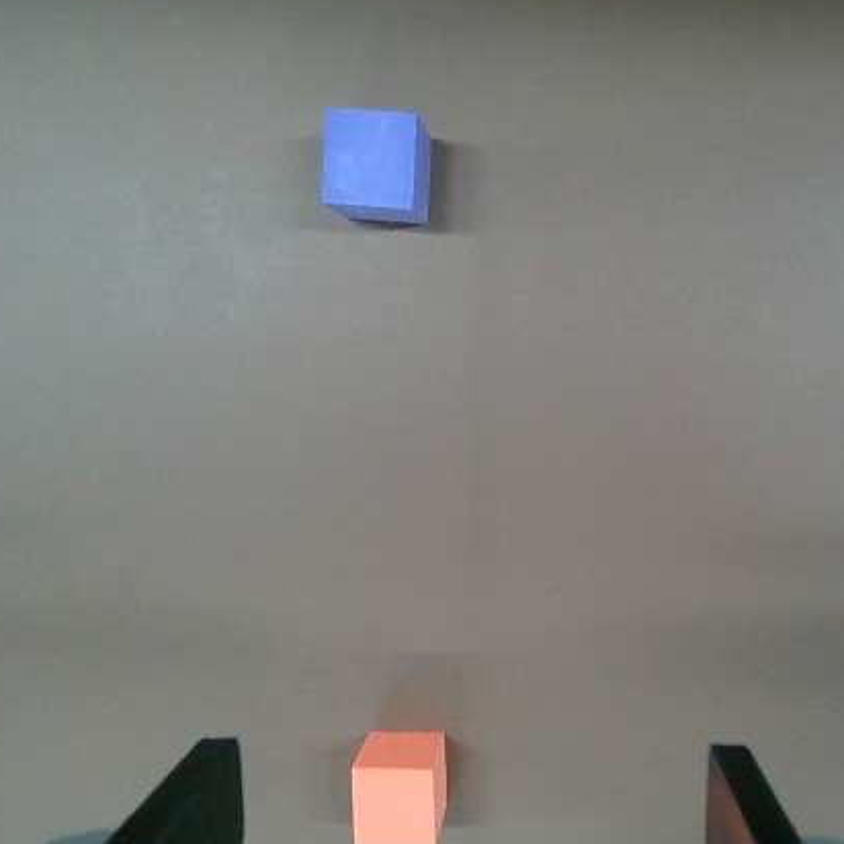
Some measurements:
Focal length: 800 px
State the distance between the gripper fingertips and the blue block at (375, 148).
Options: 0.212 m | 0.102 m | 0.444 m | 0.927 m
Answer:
0.444 m
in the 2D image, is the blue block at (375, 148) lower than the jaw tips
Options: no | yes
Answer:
no
